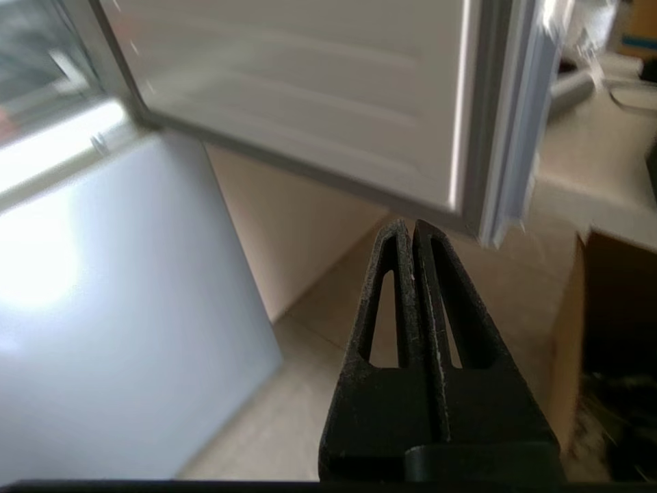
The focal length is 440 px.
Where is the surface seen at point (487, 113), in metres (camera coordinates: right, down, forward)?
(0.129, -0.108, 0.347)

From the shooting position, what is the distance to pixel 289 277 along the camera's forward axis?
1.29 meters

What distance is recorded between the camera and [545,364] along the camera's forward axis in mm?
1174

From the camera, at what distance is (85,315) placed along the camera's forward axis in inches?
29.87

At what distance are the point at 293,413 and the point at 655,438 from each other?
0.90 metres

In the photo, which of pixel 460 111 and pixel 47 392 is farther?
pixel 47 392

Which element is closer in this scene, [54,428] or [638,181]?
[638,181]

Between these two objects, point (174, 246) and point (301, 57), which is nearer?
point (301, 57)

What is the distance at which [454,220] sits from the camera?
43.7 centimetres

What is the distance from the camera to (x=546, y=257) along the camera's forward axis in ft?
4.82

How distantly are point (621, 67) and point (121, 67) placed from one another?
722 mm

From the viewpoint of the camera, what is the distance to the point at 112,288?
30.58 inches

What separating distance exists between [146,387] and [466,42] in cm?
87.6

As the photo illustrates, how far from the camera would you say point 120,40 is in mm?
618

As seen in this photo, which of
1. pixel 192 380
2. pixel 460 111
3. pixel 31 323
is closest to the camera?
pixel 460 111

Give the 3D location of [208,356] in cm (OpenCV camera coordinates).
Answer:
(-26.9, 24.8, 102.4)

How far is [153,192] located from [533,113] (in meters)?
0.62

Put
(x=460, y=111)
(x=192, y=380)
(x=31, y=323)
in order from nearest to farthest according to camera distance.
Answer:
(x=460, y=111) < (x=31, y=323) < (x=192, y=380)

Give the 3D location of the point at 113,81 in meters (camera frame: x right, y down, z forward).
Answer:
(-0.325, -0.251, 0.705)

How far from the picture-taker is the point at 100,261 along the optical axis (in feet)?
2.44

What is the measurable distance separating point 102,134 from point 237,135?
27.4 cm

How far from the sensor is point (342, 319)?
4.603 ft

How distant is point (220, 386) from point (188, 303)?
0.957 feet
